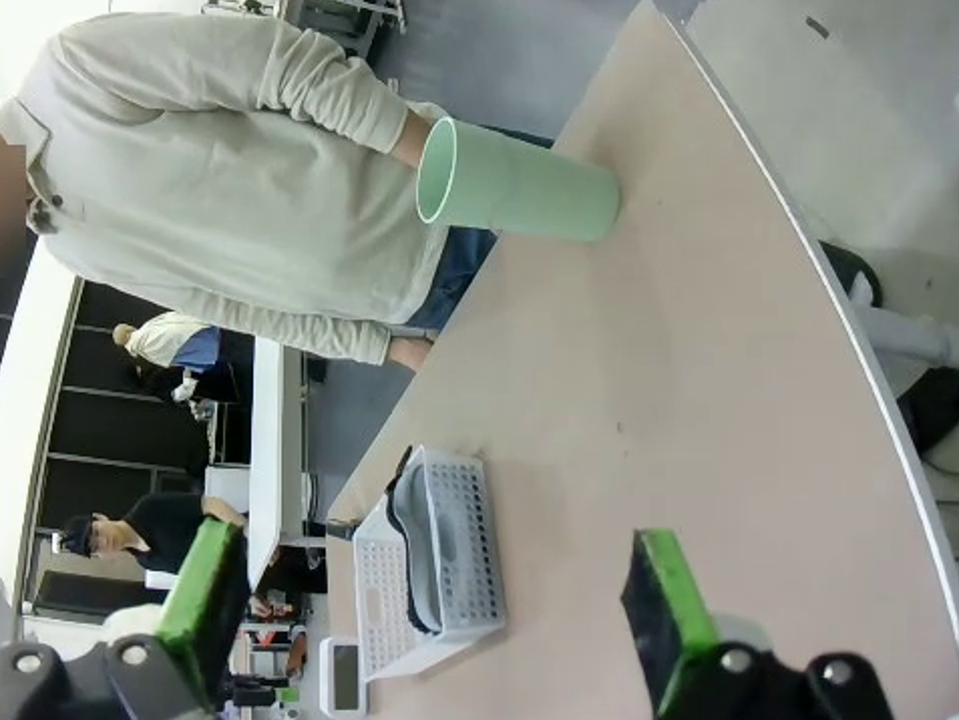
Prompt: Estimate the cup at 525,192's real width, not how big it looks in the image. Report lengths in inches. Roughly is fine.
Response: Around 3 inches

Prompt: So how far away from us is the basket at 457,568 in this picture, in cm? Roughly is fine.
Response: Around 70 centimetres

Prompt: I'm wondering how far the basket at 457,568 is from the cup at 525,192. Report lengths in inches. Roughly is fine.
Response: Around 15 inches

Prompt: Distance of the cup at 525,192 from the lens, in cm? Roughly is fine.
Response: Around 56 centimetres

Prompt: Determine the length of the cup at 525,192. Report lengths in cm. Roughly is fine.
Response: Around 17 centimetres

